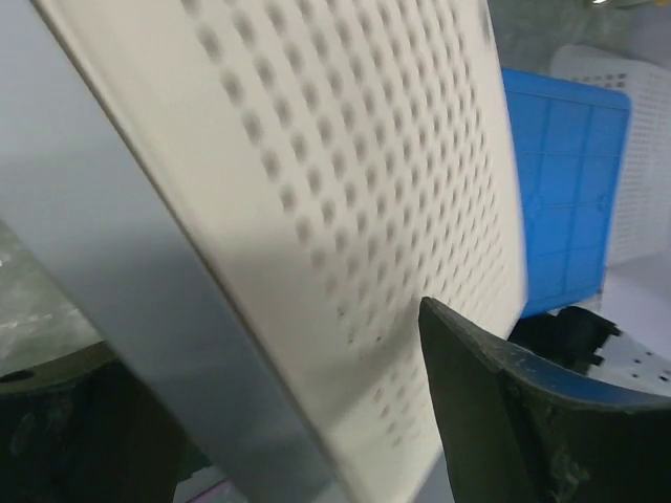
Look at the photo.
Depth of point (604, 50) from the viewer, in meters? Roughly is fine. The depth is 0.55 m.
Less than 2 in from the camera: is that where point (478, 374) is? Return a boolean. false
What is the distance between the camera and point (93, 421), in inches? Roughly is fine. I'd say 3 in.
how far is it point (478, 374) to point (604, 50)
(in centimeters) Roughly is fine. I get 64 cm.
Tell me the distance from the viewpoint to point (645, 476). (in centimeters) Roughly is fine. About 5 cm.
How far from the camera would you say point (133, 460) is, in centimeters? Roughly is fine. Roughly 9 cm.
